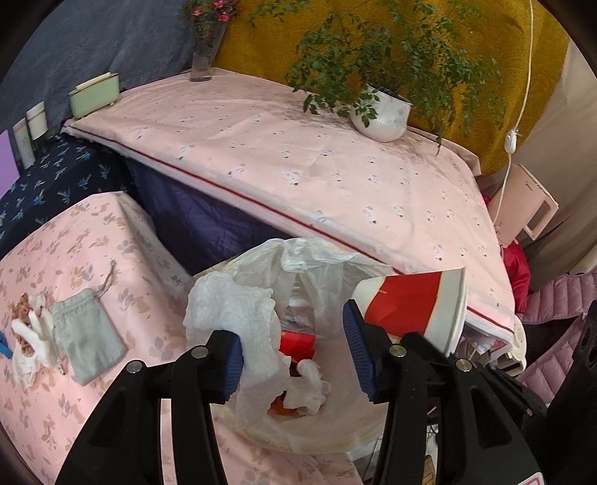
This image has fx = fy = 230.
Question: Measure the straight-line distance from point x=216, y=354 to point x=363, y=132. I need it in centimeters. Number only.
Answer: 61.0

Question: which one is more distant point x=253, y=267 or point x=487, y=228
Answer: point x=487, y=228

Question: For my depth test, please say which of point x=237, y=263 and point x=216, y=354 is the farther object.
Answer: point x=237, y=263

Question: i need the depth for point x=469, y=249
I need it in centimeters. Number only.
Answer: 34.7

